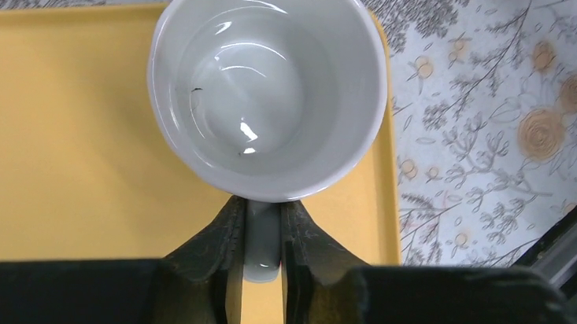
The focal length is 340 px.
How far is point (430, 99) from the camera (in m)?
0.229
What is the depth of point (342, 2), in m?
0.129
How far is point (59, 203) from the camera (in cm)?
19.7
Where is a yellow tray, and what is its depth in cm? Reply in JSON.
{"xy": [68, 185], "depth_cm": 19.6}
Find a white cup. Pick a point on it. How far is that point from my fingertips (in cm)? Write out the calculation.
Where the fingertips would meet: pixel (267, 204), depth ≈ 14.9 cm
White cup: pixel (267, 64), depth ≈ 15.0 cm
Forward = object depth - fingertip depth = 15.0 - 14.9 = 0.1 cm
Right of the fingertips ≈ 0.0 cm
Down from the fingertips ≈ -6.2 cm
Distance = √(forward² + right² + down²) = √(0.1² + 0.0² + (-6.2)²) = 6.2 cm
